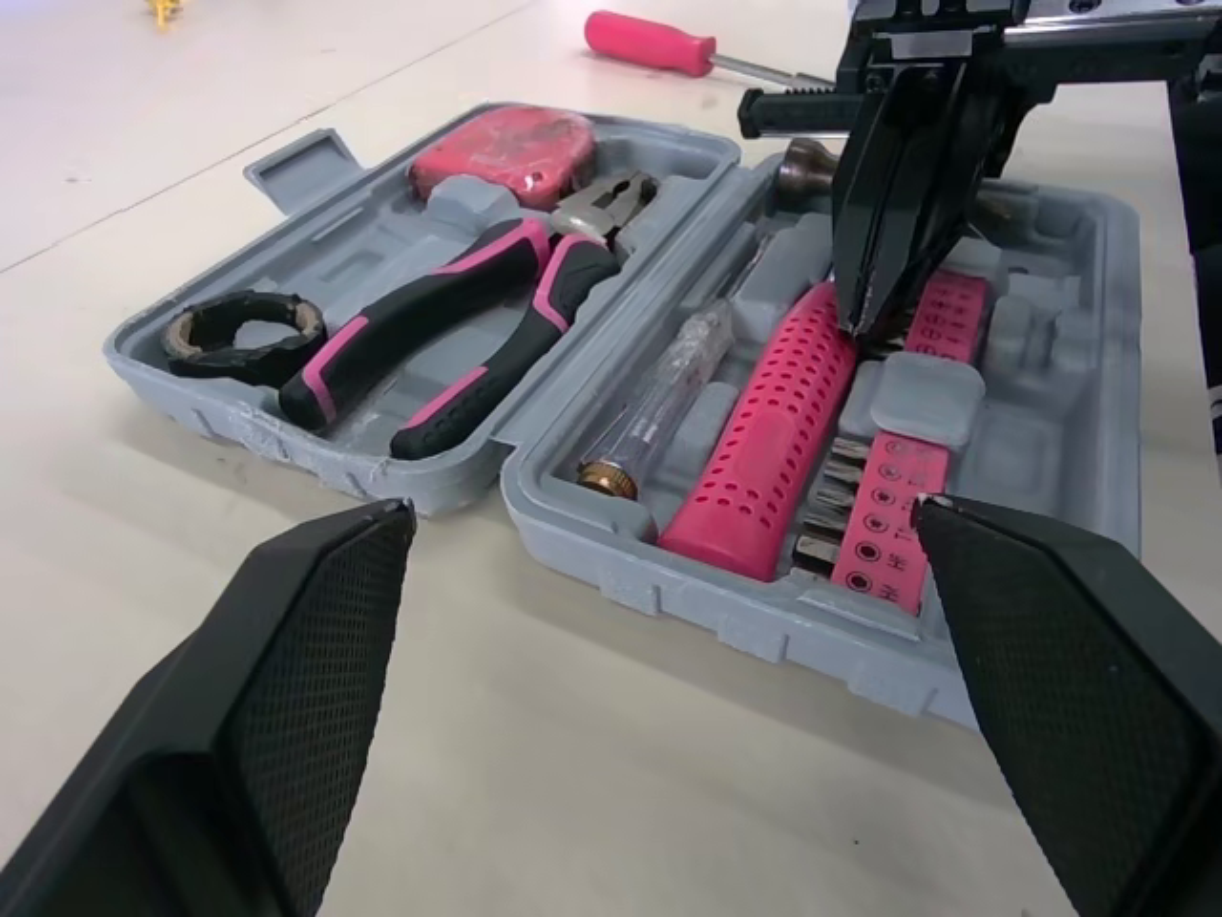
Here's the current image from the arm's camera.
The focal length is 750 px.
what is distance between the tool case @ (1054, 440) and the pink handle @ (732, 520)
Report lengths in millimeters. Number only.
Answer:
88
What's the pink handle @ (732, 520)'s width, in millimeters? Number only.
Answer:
21
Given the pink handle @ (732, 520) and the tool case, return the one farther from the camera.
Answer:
tool case
